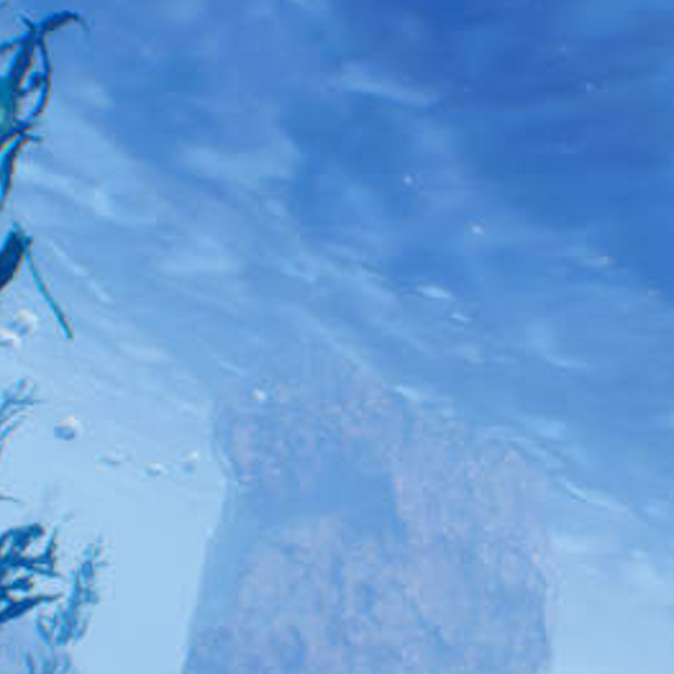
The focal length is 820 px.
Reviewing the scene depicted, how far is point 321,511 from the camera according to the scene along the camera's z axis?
20.0 metres

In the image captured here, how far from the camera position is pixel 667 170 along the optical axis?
11177 mm

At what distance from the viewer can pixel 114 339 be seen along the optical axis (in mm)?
28096

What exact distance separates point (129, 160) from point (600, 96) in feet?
32.5

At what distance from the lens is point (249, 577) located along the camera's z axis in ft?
59.1

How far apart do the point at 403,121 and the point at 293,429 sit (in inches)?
390

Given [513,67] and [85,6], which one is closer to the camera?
[513,67]

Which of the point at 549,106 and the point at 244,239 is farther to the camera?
the point at 244,239

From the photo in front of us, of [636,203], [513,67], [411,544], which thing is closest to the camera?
[513,67]

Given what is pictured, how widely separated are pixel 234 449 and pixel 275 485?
1410 millimetres

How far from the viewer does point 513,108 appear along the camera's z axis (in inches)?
451

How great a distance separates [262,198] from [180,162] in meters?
1.69

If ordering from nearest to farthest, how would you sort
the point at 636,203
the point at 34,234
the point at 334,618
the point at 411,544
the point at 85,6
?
the point at 636,203 < the point at 85,6 < the point at 334,618 < the point at 411,544 < the point at 34,234

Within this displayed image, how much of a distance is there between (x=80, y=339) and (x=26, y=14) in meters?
16.6

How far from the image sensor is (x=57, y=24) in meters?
5.50

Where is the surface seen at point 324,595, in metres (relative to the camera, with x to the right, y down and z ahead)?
(-0.24, 5.93, 18.17)

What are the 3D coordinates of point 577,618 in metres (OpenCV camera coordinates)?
(11.93, 13.95, 38.33)

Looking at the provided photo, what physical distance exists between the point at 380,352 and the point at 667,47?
11.6 meters

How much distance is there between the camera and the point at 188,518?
59.2 meters

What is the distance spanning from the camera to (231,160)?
15.6 m

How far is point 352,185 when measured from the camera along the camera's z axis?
48.1 feet

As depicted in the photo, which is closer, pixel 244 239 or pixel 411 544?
pixel 244 239

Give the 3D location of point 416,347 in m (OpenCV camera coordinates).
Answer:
(1.93, 0.32, 19.18)
